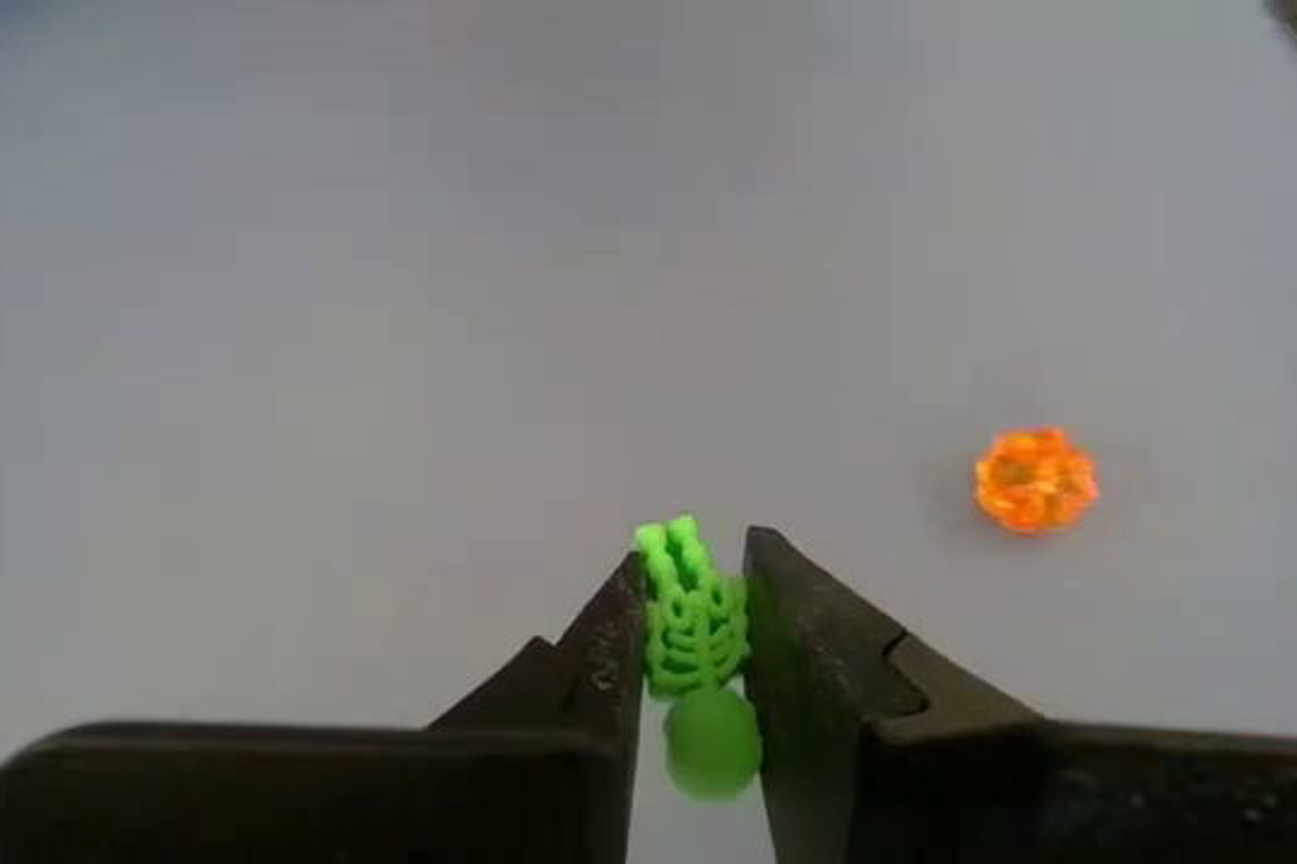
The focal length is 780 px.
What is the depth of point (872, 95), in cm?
23.9
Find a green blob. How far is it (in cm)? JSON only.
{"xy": [713, 723], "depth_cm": 9.1}
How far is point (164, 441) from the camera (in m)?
0.21
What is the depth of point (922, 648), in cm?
7.0
